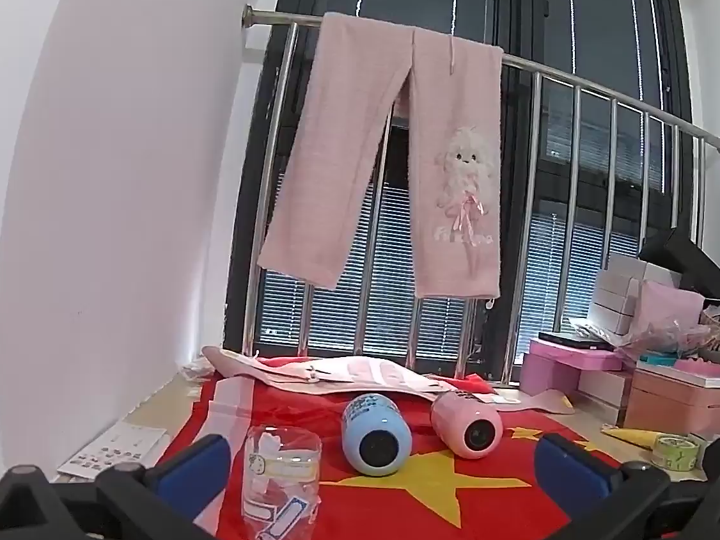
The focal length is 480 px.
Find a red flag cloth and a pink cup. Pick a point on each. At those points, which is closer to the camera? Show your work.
Red flag cloth: pixel (403, 521), depth ≈ 43.9 cm
Pink cup: pixel (467, 423), depth ≈ 62.9 cm
Comparison: 43.9 < 62.9
Answer: red flag cloth
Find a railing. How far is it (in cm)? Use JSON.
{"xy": [253, 18], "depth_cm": 99.0}
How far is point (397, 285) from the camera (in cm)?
118.2
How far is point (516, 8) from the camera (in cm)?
122.5
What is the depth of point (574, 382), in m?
1.090
